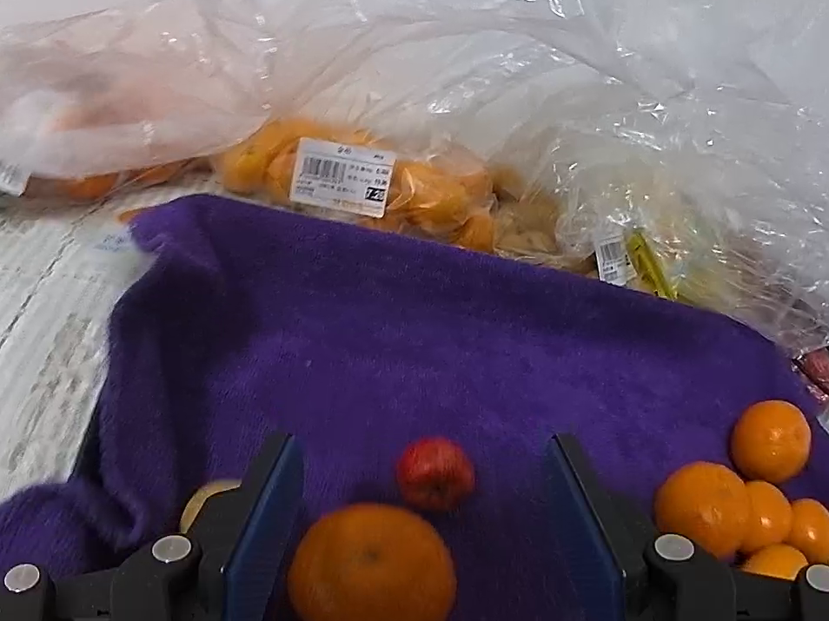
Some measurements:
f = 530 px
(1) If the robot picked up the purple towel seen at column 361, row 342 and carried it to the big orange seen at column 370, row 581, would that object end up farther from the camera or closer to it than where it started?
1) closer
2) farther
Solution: 1
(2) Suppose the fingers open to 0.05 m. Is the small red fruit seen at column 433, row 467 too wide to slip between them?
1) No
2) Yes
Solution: 1
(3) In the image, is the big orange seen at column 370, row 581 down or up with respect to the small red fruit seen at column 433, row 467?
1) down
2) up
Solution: 1
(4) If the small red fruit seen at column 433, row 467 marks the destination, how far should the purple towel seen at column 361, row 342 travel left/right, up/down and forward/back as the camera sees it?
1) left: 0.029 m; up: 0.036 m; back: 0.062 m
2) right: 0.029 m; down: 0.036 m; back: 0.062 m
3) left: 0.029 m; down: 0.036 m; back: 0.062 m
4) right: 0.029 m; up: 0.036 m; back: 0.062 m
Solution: 2
